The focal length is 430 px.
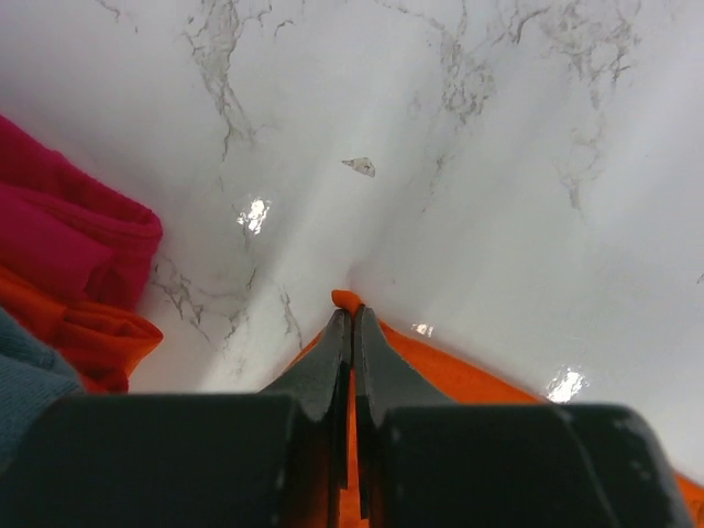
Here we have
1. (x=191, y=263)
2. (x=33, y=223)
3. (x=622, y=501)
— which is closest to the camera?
(x=622, y=501)

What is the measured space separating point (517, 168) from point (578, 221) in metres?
0.030

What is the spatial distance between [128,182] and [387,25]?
102 mm

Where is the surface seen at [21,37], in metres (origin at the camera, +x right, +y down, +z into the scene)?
(-0.109, -0.073, 0.138)

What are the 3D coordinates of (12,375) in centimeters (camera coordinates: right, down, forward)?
(-5.6, 1.8, 7.0)

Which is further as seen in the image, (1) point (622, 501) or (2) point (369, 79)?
(2) point (369, 79)

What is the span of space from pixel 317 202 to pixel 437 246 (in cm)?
4.5

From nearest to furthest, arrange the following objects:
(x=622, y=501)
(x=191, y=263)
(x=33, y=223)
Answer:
(x=622, y=501), (x=33, y=223), (x=191, y=263)

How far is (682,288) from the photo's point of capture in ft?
0.523

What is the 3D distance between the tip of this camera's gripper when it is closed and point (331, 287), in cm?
1.5

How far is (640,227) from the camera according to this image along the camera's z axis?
154 millimetres

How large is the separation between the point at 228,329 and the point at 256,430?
0.440 feet

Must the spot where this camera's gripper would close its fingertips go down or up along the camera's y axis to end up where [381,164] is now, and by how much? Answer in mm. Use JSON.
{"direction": "up", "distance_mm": 53}

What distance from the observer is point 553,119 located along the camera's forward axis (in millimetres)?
146

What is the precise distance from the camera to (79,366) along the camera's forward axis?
0.417ft

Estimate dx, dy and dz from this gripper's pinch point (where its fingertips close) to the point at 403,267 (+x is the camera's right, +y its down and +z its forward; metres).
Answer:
(0.018, -0.018, 0.007)

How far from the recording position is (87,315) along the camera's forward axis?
13.3 cm

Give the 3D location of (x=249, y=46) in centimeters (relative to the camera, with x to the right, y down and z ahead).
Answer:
(-3.6, -7.1, 14.0)

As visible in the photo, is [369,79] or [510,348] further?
[510,348]

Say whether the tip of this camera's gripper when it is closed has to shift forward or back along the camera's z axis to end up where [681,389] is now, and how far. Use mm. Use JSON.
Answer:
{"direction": "forward", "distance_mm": 19}

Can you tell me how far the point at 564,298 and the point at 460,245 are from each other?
0.045 metres

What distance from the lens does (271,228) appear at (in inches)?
5.99

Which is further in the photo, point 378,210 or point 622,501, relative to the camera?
point 378,210

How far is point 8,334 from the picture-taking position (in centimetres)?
7.8

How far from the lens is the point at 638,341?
0.536ft

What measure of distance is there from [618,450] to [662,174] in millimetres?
155

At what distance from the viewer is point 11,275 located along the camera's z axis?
0.121m
